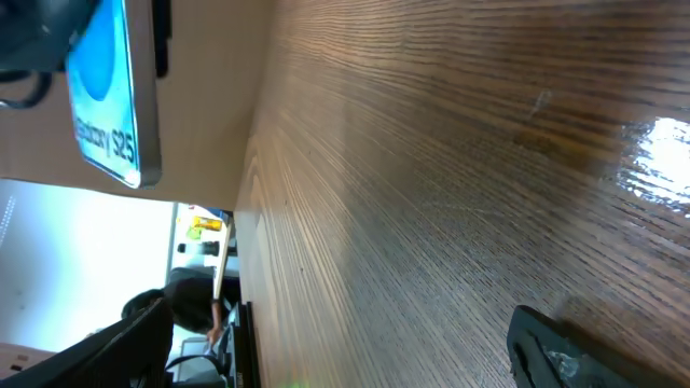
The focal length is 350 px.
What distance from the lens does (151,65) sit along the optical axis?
0.096m

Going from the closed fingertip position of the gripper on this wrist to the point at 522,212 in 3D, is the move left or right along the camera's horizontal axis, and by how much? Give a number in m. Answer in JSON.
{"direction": "right", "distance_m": 0.056}

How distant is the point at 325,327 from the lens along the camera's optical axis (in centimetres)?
24.1

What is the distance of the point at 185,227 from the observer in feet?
8.083

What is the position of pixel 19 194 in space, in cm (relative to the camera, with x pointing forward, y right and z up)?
(273.1, -253.7, -1.1)

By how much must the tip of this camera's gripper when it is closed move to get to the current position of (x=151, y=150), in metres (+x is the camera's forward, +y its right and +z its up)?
(0.007, -0.056, 0.047)

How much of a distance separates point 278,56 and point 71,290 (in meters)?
3.319

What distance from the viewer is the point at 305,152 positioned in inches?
13.29

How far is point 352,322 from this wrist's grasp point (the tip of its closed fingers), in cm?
11.7

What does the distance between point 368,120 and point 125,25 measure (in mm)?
146

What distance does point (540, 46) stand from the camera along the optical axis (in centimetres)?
10.9

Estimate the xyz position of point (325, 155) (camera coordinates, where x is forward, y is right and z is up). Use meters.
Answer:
(0.285, -0.013, 0.030)

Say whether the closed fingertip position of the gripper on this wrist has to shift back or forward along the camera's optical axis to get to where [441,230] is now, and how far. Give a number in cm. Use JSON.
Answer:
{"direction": "forward", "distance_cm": 4.7}

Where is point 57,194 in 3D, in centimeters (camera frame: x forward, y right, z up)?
(276.7, -227.0, -1.1)

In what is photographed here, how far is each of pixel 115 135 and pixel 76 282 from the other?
140.68 inches

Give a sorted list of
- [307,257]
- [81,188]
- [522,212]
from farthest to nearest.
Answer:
[81,188] > [307,257] > [522,212]

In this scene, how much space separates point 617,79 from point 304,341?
0.258m

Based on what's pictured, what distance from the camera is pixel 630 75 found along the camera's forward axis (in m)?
0.084

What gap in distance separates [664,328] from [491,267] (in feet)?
0.155

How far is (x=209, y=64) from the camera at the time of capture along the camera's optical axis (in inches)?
28.46

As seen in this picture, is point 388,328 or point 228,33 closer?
point 388,328

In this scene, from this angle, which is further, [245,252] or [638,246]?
[245,252]

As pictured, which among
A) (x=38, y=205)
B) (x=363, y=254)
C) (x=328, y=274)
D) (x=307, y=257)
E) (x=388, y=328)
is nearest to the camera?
(x=388, y=328)

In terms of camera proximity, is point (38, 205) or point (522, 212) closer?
point (522, 212)

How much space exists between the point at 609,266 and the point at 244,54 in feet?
2.514

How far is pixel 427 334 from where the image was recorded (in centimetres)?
14.2

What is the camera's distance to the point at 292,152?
383 mm
